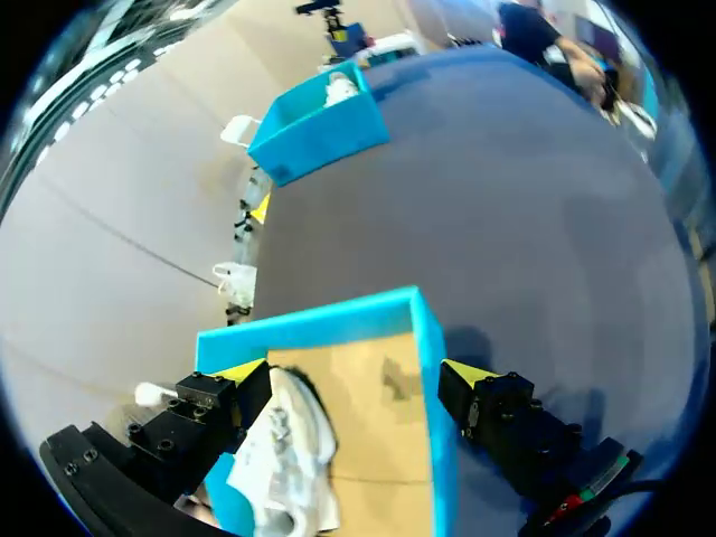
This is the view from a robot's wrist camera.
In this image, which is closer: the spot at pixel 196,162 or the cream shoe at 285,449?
The cream shoe at 285,449, I think.
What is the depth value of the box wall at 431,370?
Looks like 147 mm.
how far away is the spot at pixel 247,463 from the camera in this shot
202 mm.
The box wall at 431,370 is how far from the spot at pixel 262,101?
Straight line: 2904 mm.
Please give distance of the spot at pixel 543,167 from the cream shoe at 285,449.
Roughly 587 mm.
